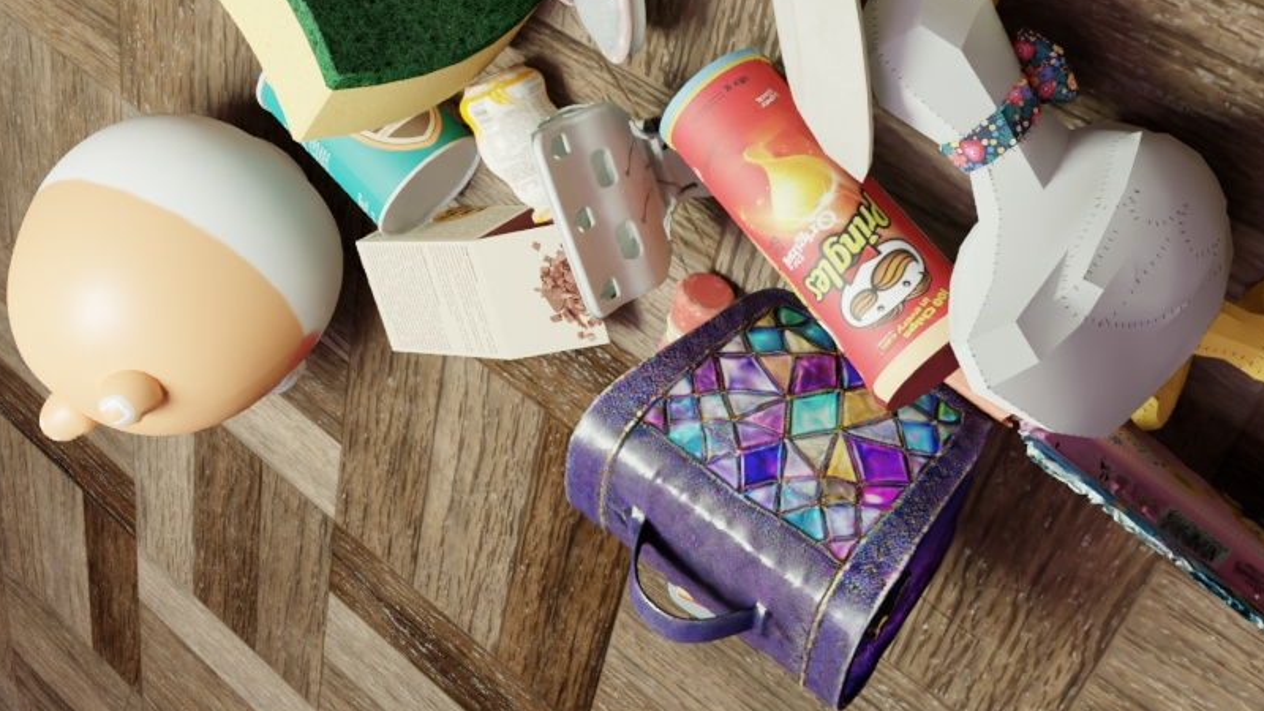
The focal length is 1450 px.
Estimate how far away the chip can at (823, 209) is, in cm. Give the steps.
Edge pixels: (699, 69), (951, 373)
Real span across the view ~ 22.8 cm
Span in the image = sqrt((951 - 699)**2 + (373 - 69)**2) = 395 px
Depth = focal length * real span / span in the image = 1450 * 22.8 / 395 = 83.7 cm
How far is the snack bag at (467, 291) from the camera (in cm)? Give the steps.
Edge pixels: (357, 242), (607, 342)
Real span across the view ~ 20.3 cm
Span in the image = sqrt((607 - 357)**2 + (342 - 242)**2) = 269 px
Depth = focal length * real span / span in the image = 1450 * 20.3 / 269 = 109.4 cm
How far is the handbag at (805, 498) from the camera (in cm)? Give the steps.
Edge pixels: (595, 398), (921, 595)
Real span across the view ~ 23.0 cm
Span in the image = sqrt((921 - 595)**2 + (595 - 398)**2) = 381 px
Depth = focal length * real span / span in the image = 1450 * 23.0 / 381 = 87.5 cm
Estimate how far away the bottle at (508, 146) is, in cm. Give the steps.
Edge pixels: (484, 73), (551, 218)
Real span across the view ~ 11.2 cm
Span in the image = sqrt((551 - 484)**2 + (218 - 73)**2) = 160 px
Depth = focal length * real span / span in the image = 1450 * 11.2 / 160 = 101.5 cm
